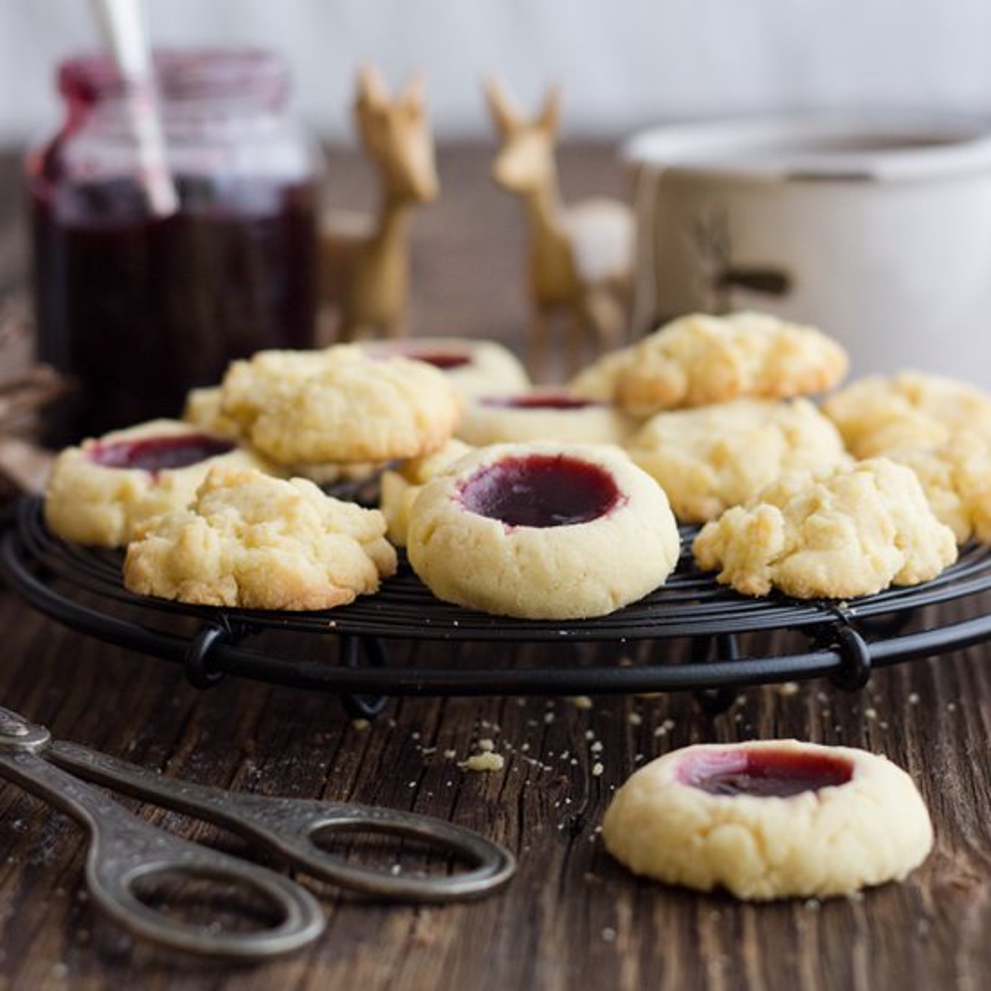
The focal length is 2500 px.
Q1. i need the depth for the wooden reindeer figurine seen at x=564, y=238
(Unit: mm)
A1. About 722 millimetres.

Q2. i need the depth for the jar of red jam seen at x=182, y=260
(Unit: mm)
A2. About 621 millimetres.

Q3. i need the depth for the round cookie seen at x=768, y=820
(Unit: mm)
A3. About 410 millimetres.

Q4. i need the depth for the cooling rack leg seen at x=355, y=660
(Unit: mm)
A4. About 478 millimetres.

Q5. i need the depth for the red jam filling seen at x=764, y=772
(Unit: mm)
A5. About 431 millimetres.

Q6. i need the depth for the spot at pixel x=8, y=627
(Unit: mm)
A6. About 557 millimetres.

